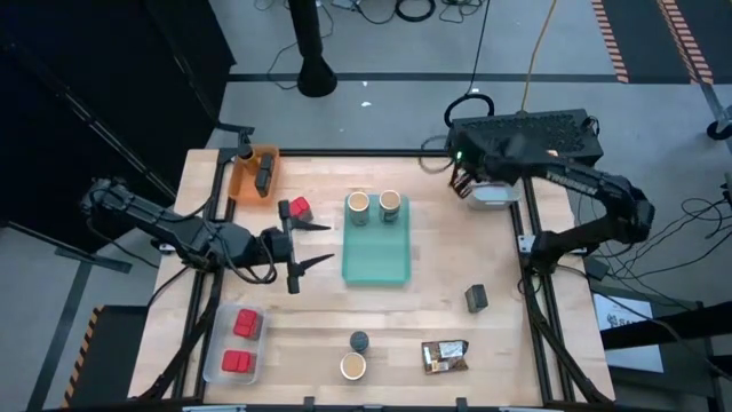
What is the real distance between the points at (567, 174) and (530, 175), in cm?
6.3
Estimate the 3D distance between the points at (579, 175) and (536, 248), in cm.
29.2
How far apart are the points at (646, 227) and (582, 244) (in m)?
0.16
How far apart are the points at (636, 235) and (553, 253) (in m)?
0.24
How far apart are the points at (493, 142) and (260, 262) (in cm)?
51.6
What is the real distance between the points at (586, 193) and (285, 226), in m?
0.57
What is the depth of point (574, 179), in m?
0.66
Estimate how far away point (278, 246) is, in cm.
63.9
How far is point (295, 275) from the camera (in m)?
0.70
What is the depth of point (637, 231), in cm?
66.2
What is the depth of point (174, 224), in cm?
68.6
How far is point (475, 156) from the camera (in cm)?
74.8
